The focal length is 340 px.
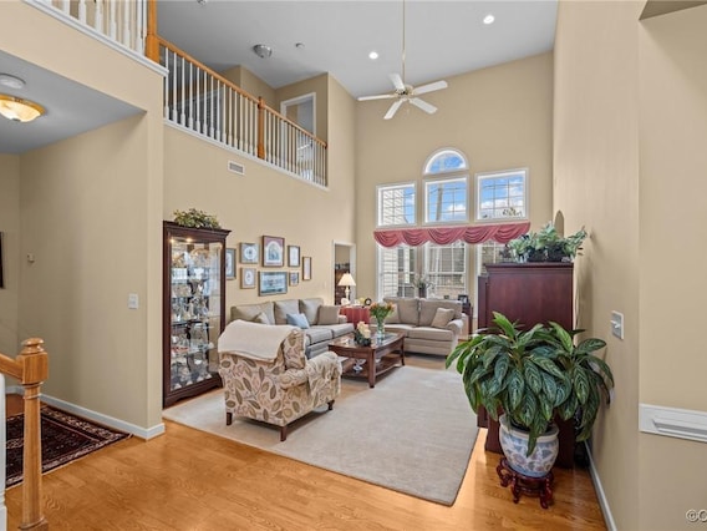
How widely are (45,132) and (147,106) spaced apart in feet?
4.53

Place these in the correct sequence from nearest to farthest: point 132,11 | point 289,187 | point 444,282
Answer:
point 132,11, point 289,187, point 444,282

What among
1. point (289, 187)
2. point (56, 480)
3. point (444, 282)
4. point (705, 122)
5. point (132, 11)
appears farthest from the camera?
point (444, 282)

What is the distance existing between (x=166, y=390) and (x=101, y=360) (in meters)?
0.72

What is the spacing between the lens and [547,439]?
221cm

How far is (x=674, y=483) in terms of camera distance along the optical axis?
4.96ft

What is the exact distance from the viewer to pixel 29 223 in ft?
13.7

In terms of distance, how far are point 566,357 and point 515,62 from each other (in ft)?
23.6

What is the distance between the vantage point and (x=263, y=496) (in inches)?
92.1

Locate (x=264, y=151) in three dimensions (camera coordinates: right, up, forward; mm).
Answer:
(-1555, 2009, 6115)

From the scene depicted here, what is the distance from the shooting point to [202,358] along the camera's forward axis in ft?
14.9

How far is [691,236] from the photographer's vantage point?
148 cm

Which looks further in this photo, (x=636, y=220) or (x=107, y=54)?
(x=107, y=54)

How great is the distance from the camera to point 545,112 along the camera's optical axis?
6835 millimetres

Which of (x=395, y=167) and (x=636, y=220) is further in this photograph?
(x=395, y=167)

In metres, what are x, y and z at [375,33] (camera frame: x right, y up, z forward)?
(0.41, 4.24, 6.25)

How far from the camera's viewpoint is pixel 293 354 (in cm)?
310

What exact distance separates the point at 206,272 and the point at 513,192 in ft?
20.4

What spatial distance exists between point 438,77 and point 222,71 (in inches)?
188

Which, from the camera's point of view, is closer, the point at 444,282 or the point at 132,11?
the point at 132,11

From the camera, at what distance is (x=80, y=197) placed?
3668mm

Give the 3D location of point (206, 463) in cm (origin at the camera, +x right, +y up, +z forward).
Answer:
(-116, -156, 276)

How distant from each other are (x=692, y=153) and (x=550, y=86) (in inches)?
260
